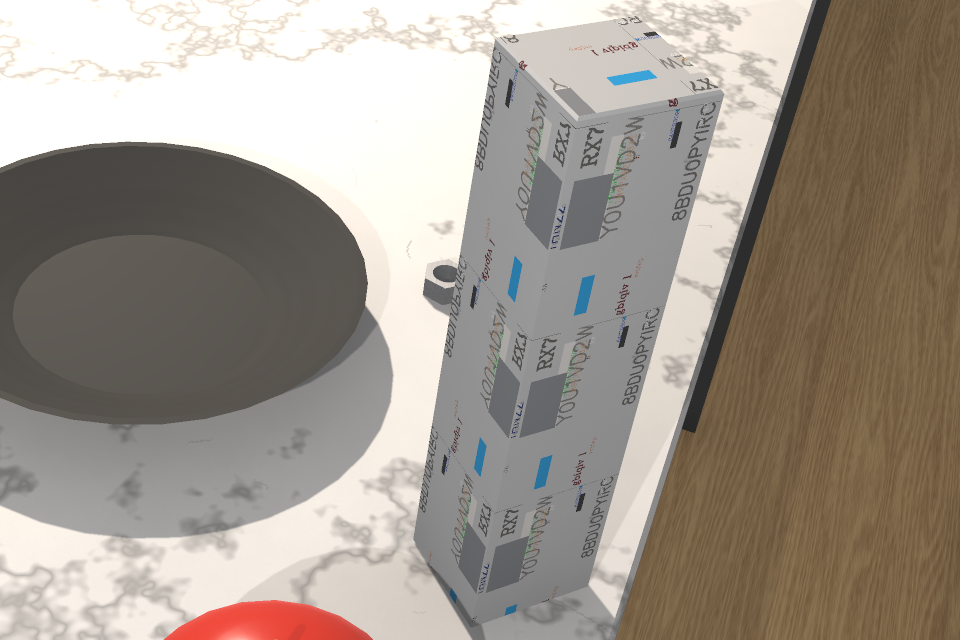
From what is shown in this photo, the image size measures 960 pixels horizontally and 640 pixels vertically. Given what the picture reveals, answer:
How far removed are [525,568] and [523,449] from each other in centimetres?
5.5

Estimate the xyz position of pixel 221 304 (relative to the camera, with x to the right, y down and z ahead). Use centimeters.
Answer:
(-9.5, -0.6, 56.5)

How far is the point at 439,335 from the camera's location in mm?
575

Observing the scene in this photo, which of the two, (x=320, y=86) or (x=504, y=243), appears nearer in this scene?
(x=504, y=243)

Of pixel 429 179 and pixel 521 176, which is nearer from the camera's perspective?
pixel 521 176

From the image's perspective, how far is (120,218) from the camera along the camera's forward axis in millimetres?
590

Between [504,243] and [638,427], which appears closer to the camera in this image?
[504,243]

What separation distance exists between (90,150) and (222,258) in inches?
2.68

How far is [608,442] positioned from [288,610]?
0.367 ft

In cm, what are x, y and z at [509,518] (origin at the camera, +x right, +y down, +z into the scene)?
(0.8, 5.7, 44.2)

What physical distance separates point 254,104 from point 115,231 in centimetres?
11.6

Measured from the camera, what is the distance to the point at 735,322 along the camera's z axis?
1.67 m

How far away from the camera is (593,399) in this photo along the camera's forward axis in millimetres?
426

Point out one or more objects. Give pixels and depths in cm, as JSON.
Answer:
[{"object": "nut", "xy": [440, 281], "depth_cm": 58.6}]

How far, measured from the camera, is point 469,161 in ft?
2.19

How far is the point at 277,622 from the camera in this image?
371mm

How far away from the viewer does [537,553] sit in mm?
462

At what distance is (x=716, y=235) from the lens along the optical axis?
650mm
